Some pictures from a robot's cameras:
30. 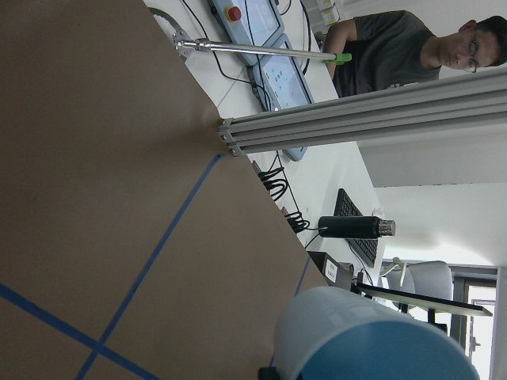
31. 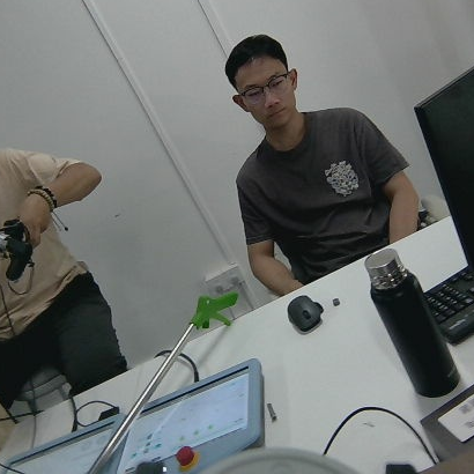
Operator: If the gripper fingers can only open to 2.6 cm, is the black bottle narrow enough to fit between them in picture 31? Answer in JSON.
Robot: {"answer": false}
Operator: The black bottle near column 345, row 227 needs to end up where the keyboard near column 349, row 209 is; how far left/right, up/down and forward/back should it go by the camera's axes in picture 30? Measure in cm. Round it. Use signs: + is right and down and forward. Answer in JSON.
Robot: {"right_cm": 9, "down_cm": -4, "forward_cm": 32}
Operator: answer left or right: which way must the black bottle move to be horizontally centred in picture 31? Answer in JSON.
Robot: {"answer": "left"}
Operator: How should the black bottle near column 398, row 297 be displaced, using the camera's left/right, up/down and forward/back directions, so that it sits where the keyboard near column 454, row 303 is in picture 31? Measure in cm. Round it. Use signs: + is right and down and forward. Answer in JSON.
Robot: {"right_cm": 15, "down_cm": 4, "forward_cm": 18}
